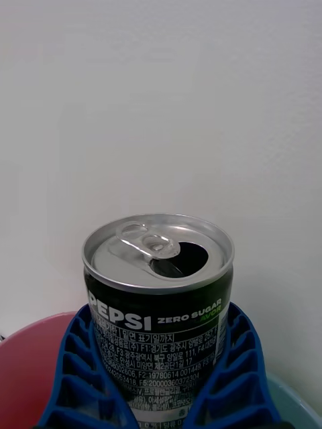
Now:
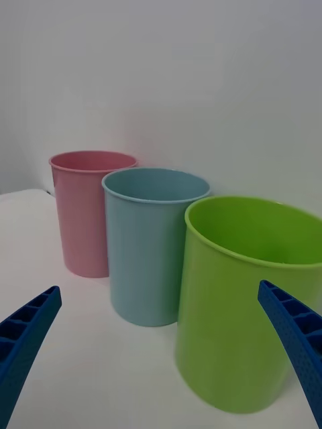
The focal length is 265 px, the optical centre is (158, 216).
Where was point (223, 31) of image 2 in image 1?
[254, 85]
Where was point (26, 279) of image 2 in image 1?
out of view
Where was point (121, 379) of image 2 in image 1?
out of view
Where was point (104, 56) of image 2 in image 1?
[16, 166]
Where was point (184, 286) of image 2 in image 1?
out of view
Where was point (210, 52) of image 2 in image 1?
[230, 134]
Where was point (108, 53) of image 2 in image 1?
[19, 160]
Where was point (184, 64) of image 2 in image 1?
[170, 164]
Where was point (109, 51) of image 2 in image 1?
[21, 158]
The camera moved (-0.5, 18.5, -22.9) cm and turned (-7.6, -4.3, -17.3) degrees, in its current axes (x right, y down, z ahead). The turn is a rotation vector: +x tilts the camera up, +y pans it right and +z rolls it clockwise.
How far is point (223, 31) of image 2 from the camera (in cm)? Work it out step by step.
Same point in image 1: (254, 85)
Lens distortion: too large to triangulate
Depth: about 35.9 cm
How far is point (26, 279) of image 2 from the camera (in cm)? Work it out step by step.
Same point in image 1: out of view, so can't triangulate
Depth: about 51.2 cm
